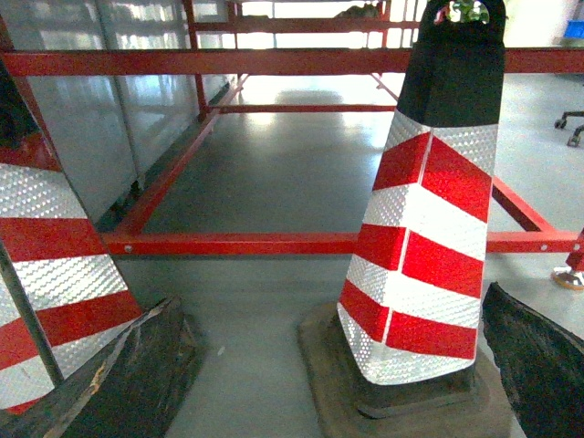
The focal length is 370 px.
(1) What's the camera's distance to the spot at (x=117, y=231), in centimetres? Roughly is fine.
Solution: Around 92 cm.
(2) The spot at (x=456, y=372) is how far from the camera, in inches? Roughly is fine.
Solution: Around 25 in.
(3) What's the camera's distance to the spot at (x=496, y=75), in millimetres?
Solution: Around 426 mm.
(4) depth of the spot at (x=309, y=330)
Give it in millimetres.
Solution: Around 788 mm.
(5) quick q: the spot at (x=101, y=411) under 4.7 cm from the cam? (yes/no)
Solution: No.
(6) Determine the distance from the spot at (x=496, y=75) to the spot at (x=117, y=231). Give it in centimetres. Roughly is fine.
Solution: Around 86 cm.
